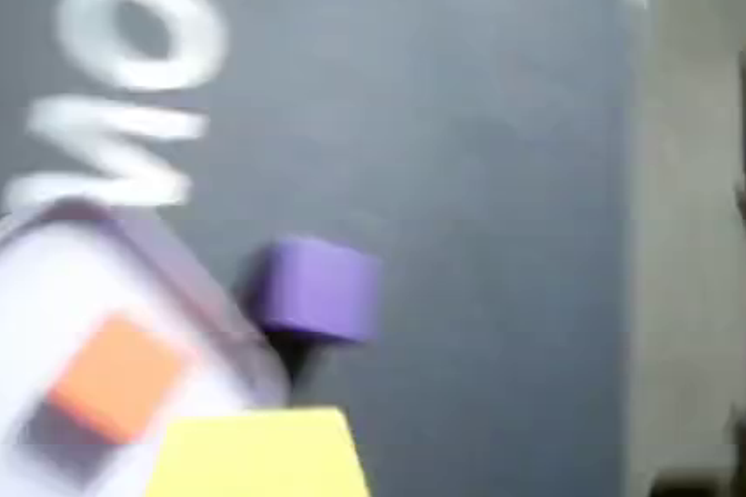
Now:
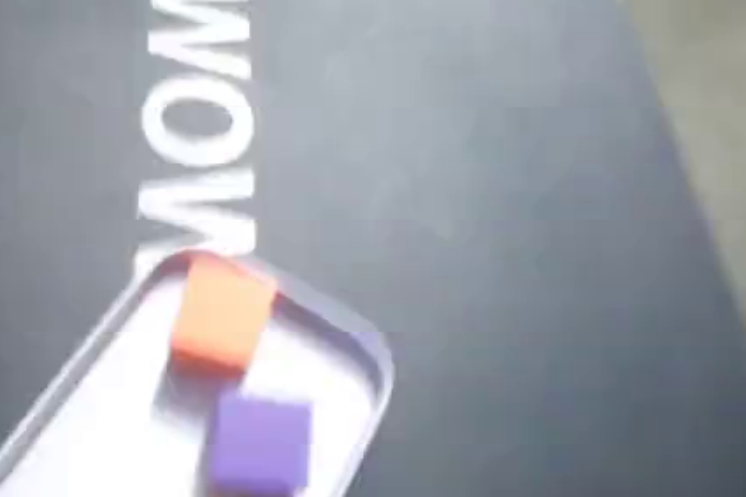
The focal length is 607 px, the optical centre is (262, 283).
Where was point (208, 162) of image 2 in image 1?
[142, 85]
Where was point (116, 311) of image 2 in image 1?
out of view
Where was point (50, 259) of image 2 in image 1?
out of view
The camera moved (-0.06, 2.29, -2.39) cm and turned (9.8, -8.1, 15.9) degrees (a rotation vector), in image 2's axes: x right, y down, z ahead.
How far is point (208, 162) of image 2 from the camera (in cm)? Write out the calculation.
In image 1: (142, 85)
Lens distortion: small
With the camera's turn undone = (142, 85) rotated by (-9.8, 8.1, -15.9) degrees = (198, 223)
Parallax in y = 223 - 162 = 61 px
Pixels from centre = 223 - 283 = -60 px
Depth = (focal length * move down - pixels from centre * move ahead) / parallax = (607 * 2.29 - (-60) * (-2.39)) / 61 = (1390.03 - 143.4) / 61 = 1246.63 / 61 = 20.4 cm
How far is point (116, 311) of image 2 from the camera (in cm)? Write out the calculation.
In image 1: out of view, so can't triangulate
Estimated depth ≈ 16.9 cm
